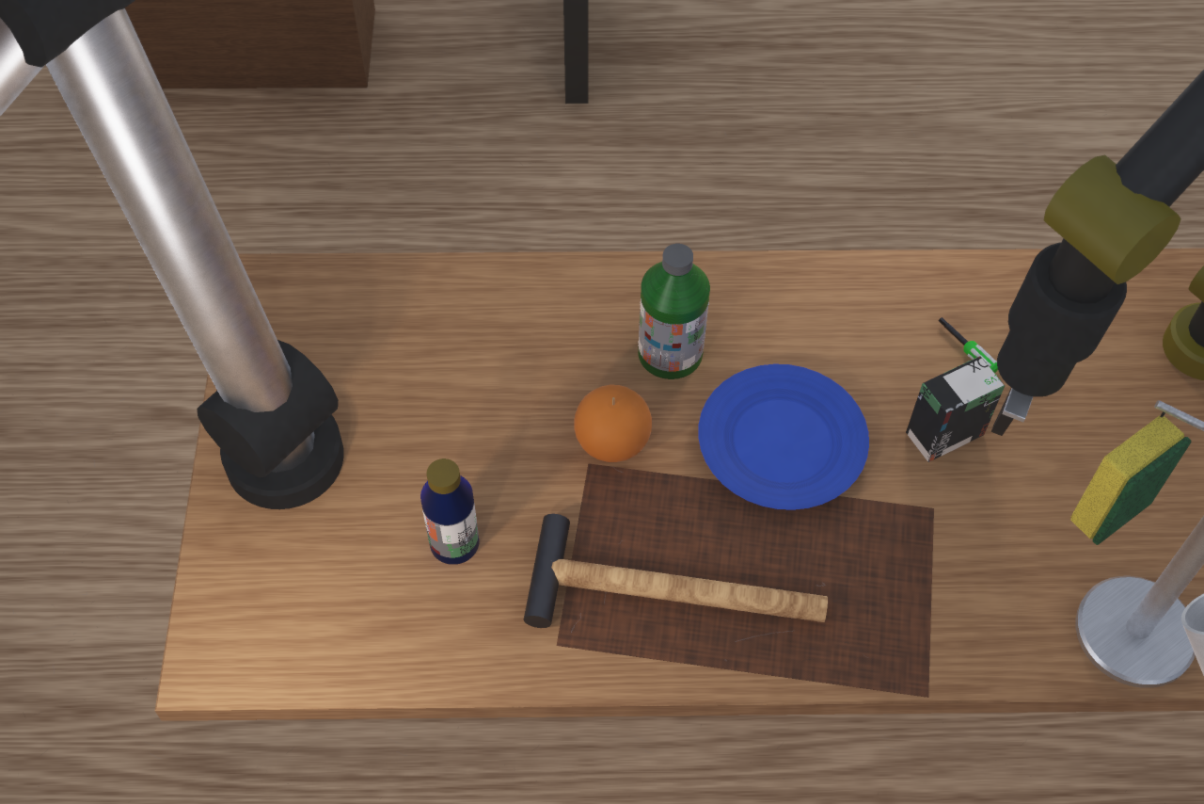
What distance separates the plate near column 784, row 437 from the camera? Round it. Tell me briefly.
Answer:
1.5 m.
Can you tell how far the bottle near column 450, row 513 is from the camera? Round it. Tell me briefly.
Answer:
Looks like 1.4 m.
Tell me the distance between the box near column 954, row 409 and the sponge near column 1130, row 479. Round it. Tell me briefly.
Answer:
Roughly 0.3 m.
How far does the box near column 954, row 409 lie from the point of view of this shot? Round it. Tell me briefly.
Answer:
Roughly 1.4 m from the viewpoint.
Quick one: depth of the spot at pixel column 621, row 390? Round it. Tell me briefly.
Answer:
Estimated at 1.5 m.
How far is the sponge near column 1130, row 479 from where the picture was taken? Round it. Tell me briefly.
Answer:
1.1 m or so.
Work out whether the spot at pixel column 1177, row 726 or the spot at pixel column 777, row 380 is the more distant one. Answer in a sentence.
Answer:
The spot at pixel column 1177, row 726 is deeper.
